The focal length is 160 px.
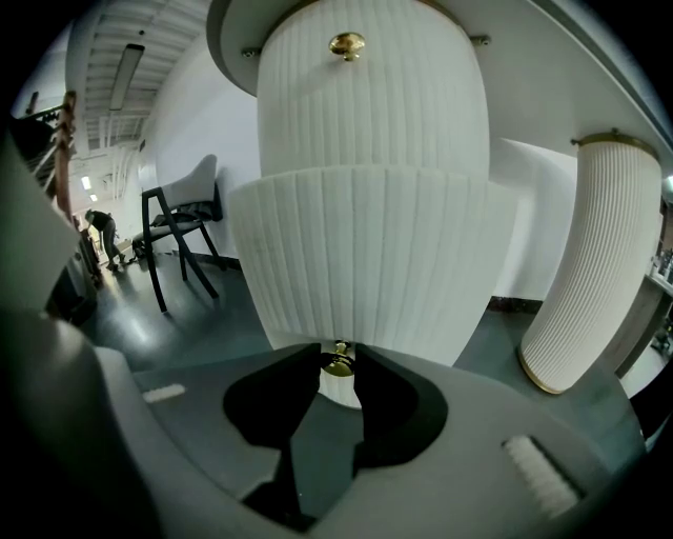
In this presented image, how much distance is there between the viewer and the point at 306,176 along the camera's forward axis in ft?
0.24

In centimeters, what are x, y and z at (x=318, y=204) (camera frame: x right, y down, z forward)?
(-1.1, -3.2, 7.9)

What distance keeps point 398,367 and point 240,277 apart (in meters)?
1.11

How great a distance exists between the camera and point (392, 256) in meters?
0.08

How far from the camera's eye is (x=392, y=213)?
0.241ft

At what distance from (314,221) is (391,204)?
0.133 feet

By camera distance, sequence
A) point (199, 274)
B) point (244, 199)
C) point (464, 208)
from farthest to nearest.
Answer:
point (199, 274), point (244, 199), point (464, 208)

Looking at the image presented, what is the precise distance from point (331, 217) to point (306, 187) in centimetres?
2.0

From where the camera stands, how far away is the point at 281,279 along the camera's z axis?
10.4 centimetres

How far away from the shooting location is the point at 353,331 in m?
0.10

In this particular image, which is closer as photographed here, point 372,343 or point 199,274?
point 372,343

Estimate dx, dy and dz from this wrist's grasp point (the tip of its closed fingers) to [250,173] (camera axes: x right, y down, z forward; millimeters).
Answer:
(-472, -558, 614)

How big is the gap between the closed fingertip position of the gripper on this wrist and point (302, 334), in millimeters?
24

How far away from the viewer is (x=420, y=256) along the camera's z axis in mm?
80

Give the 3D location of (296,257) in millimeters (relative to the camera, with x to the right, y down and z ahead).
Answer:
(-27, -6, 96)

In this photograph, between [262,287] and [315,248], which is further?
[262,287]

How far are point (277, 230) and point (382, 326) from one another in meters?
0.09

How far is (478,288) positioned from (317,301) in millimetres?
113

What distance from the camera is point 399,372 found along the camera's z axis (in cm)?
6.4

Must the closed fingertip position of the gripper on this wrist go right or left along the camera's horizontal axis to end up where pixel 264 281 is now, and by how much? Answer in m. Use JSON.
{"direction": "left", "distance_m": 0.047}

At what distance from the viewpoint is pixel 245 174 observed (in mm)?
734

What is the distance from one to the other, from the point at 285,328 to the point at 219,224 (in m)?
1.23

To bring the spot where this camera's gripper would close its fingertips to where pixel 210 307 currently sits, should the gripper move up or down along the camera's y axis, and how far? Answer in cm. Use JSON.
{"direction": "down", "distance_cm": 16.2}

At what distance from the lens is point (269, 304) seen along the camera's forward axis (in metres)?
0.12

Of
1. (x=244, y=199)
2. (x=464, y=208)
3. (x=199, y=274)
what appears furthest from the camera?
(x=199, y=274)

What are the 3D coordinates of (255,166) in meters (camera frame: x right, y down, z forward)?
(-0.444, -0.524, 0.696)

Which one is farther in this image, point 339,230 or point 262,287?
point 262,287
